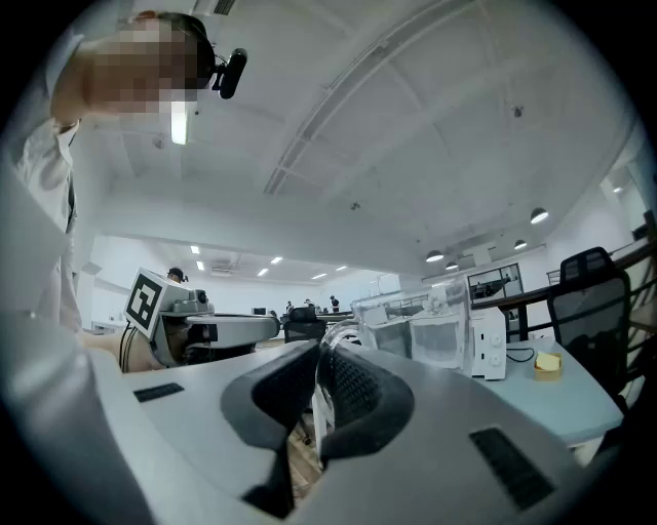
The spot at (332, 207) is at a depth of 353.4 centimetres.
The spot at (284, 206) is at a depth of 292.3 centimetres.
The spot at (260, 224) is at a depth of 264.1 centimetres.
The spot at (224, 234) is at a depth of 229.4 centimetres.
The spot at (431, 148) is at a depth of 208.4 centimetres.
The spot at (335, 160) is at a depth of 238.2 centimetres.
